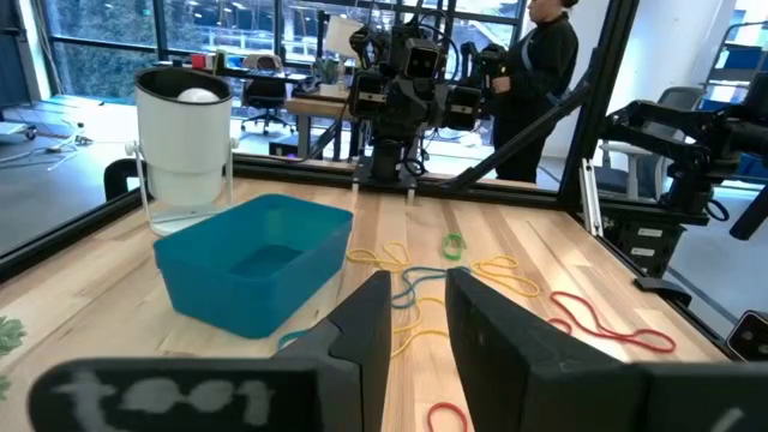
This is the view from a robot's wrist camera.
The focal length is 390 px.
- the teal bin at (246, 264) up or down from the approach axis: down
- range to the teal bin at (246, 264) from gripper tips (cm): 39.0
